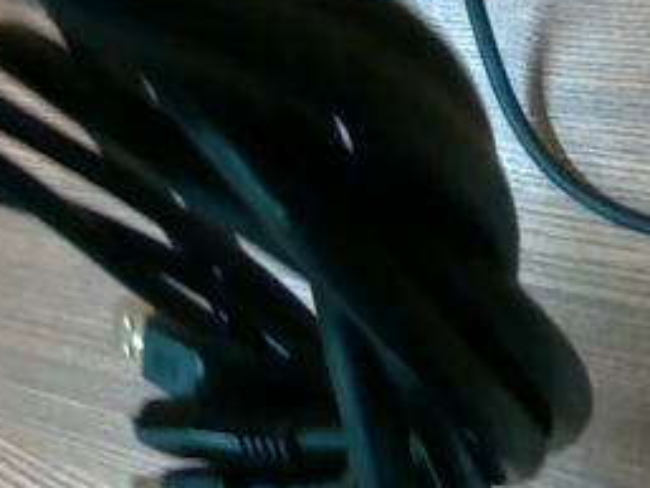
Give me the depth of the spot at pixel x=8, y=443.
15.1 in.
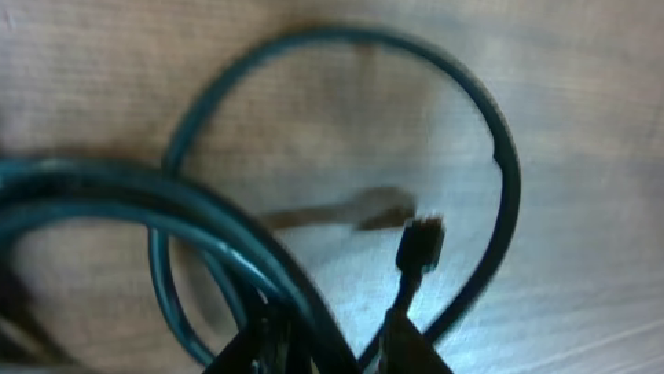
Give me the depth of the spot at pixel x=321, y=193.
6.4 in.
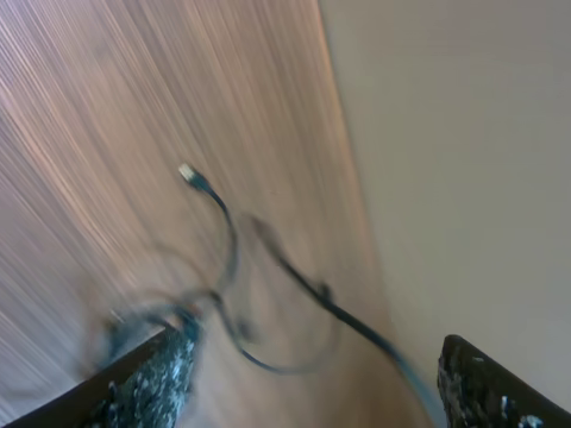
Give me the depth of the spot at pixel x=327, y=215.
23.7 in.
